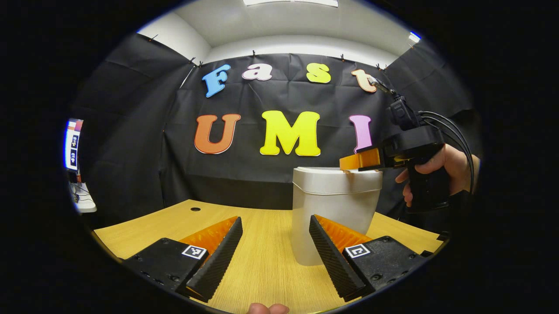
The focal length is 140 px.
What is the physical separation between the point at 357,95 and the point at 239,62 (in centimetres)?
92.4

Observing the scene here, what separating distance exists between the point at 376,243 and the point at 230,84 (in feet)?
3.525

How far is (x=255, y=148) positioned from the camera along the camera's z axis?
762 millimetres

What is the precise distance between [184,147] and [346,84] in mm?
1219

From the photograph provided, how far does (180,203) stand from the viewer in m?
0.592

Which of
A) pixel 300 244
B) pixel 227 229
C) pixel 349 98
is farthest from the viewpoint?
pixel 349 98

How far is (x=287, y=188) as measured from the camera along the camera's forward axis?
72.8 centimetres

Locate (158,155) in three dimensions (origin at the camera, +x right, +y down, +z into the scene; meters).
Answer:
(-0.750, -0.041, 0.646)

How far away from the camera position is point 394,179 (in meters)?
0.630

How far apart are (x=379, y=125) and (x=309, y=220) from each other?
2.779 feet

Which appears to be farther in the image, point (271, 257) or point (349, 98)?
point (349, 98)

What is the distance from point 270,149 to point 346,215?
0.589 m

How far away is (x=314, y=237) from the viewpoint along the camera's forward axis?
121mm

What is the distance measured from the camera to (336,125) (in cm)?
78.1

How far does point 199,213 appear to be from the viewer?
20.75 inches

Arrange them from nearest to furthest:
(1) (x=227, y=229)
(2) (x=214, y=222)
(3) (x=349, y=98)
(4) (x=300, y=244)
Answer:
(1) (x=227, y=229)
(4) (x=300, y=244)
(2) (x=214, y=222)
(3) (x=349, y=98)

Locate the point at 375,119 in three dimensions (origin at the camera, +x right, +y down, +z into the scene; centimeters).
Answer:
(64.6, -30.5, 71.1)

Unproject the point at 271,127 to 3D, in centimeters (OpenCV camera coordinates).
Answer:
(-3.0, -21.9, 77.9)

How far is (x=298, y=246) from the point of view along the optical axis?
0.907 feet

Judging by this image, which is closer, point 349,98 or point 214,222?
point 214,222

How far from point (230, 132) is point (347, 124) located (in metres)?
0.723

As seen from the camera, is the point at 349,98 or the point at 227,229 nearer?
the point at 227,229

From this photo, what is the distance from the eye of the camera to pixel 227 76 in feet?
2.621
